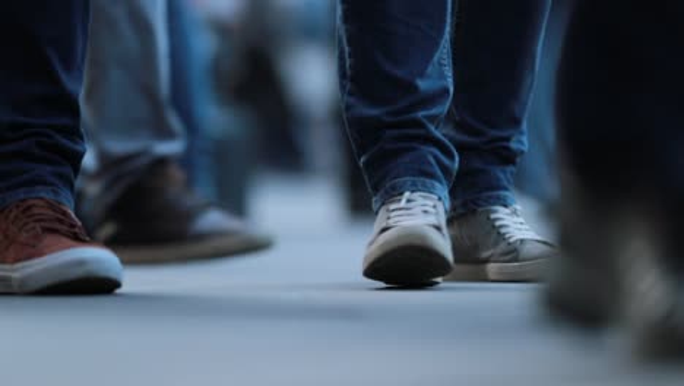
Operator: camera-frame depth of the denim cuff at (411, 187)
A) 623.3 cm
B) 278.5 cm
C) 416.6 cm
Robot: B
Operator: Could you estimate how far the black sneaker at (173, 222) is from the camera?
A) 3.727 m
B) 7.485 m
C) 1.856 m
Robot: A
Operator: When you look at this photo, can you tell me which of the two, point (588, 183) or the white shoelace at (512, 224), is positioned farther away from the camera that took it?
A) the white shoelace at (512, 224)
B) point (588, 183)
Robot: A
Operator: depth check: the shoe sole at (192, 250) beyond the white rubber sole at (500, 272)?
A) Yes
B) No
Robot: A
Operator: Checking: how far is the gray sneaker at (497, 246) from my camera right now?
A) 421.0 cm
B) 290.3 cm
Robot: B
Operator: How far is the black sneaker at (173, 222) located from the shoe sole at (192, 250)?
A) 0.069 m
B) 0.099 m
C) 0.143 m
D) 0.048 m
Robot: A
